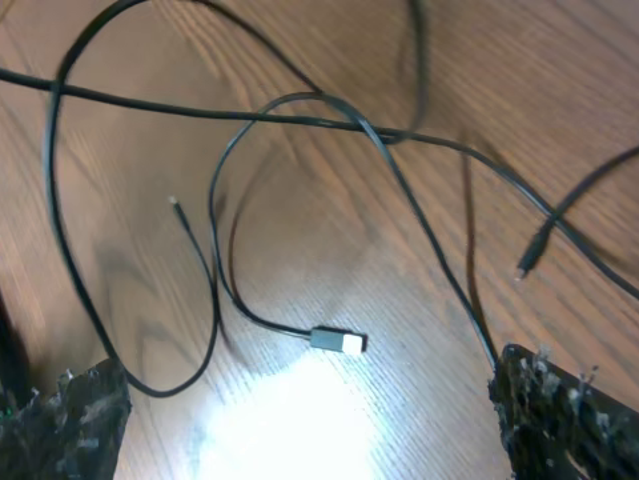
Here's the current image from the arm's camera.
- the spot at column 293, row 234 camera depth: 35.6 cm.
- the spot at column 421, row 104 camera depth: 33.0 cm.
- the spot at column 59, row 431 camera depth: 7.0 cm.
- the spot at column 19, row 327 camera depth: 48.8 cm.
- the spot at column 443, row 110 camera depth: 32.2 cm.
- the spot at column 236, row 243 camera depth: 37.8 cm.
